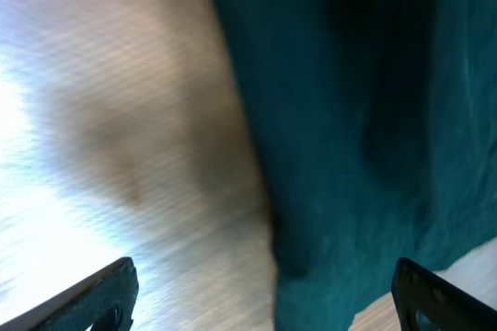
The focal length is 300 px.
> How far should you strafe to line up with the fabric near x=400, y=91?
In the left-right direction, the fabric near x=400, y=91 is displaced from the claw by 0.061 m right.
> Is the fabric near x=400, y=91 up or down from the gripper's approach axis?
In gripper coordinates, the vertical direction toward the fabric near x=400, y=91 is up.
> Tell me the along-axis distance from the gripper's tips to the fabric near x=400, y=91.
Along the tool axis, the fabric near x=400, y=91 sits beyond the tool tip by 0.064 m.
